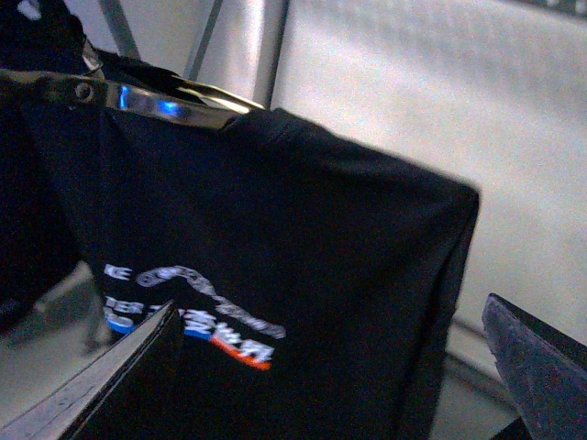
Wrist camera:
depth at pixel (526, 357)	3.3 in.
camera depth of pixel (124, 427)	2.9 in.
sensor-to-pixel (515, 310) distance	3.6 in.
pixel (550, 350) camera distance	3.0 in.
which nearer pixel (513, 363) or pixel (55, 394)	Pixel (55, 394).
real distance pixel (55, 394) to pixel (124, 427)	0.6 in.
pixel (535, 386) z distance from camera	3.2 in.
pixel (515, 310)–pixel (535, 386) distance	0.7 in.
